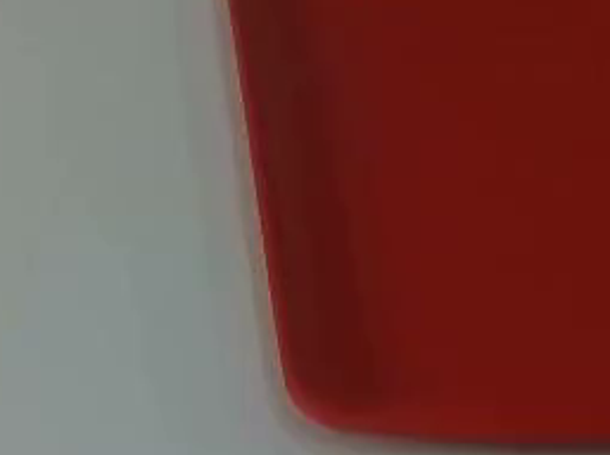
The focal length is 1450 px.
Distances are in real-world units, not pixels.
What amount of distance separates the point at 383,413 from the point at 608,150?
15.7 centimetres

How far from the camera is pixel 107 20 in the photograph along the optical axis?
62.3cm

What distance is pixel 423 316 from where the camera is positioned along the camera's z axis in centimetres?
50.6

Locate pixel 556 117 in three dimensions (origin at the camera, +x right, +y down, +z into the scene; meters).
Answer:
(0.097, -0.042, 0.573)

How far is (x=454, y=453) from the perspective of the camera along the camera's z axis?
471 mm

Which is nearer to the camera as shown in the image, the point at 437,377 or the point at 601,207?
the point at 437,377

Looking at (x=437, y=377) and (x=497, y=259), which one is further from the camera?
(x=497, y=259)

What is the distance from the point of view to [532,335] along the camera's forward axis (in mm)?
500

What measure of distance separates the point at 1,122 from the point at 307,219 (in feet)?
0.446

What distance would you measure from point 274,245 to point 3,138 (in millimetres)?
130

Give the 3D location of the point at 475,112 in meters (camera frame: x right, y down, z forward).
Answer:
(0.066, -0.045, 0.575)

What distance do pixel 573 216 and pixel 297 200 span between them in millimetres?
100

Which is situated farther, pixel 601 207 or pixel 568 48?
pixel 568 48

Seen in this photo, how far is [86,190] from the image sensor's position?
554 mm

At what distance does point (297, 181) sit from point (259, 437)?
4.47 inches

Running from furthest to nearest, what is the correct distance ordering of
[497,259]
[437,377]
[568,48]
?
[568,48] > [497,259] > [437,377]

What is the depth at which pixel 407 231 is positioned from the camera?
21.02 inches

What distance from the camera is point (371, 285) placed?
20.34 inches

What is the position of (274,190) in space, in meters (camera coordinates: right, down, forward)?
(-0.011, -0.014, 0.537)

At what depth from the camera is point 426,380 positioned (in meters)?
0.488

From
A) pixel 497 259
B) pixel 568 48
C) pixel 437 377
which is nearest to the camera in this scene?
pixel 437 377

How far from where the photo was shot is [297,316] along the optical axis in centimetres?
49.9

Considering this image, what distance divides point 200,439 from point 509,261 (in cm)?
13.0
